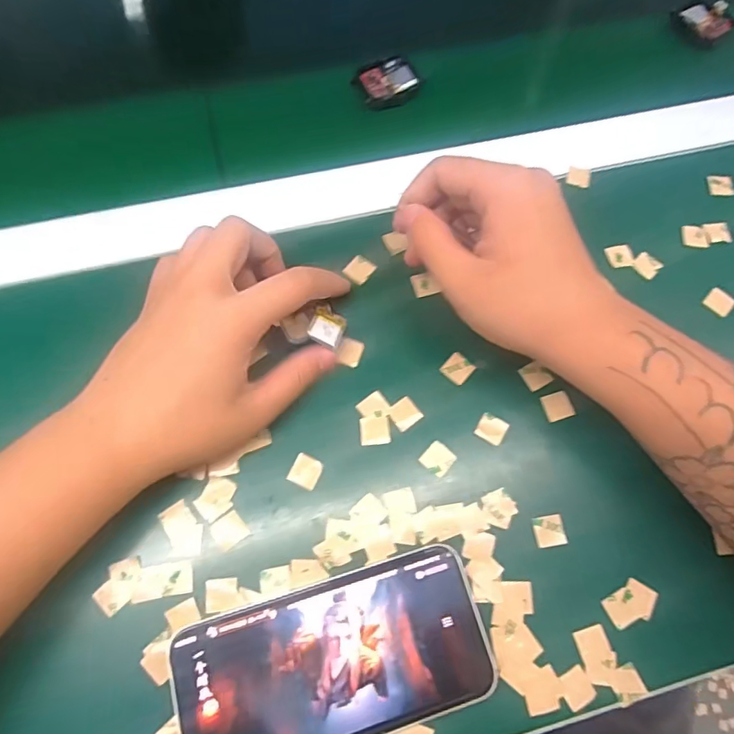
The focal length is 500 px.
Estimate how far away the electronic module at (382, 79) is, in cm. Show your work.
Opposite edges: (363, 97), (413, 67)
True size ≈ 4.2 cm
Apparent size = √((413 - 363)² + (97 - 67)²) = 58 px
Depth = focal length × true size / apparent size = 500 × 4.2 / 58 = 36.2 cm
